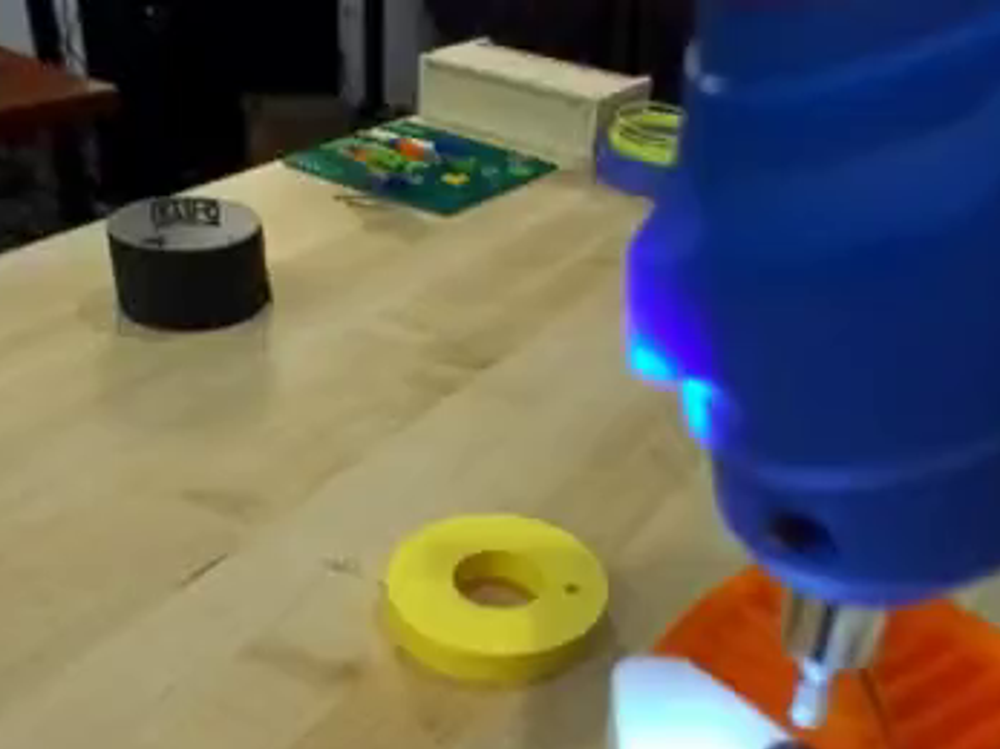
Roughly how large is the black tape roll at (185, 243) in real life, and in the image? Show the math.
Actual size ≈ 8.1 cm
Edges: (116, 273), (264, 252)
Size in the image = sqrt((264 - 116)^2 + (273 - 252)^2) = 149 px
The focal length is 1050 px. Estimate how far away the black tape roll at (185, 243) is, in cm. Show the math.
Distance from the camera = focal length * actual size / size in the image = 1050 * 8.1 / 149 = 57.1 cm
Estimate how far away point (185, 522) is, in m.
0.46
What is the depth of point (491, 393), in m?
0.58
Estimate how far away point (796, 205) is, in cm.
10.0
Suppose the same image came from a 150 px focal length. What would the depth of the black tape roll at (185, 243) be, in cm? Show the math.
Distance from the camera = focal length * actual size / size in the image = 150 * 8.1 / 149 = 8.2 cm
